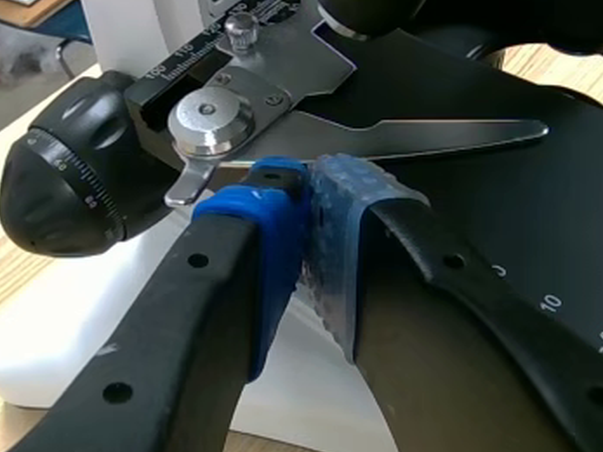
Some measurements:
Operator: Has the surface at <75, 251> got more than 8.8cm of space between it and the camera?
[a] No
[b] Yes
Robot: b
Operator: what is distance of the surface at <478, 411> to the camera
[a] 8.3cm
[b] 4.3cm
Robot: a
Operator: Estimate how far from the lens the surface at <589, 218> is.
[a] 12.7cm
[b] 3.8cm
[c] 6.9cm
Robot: a
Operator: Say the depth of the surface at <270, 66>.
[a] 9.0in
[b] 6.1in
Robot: b
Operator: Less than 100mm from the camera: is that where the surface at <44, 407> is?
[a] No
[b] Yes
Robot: a
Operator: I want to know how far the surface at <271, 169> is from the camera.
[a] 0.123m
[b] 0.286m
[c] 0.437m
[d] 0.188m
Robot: a
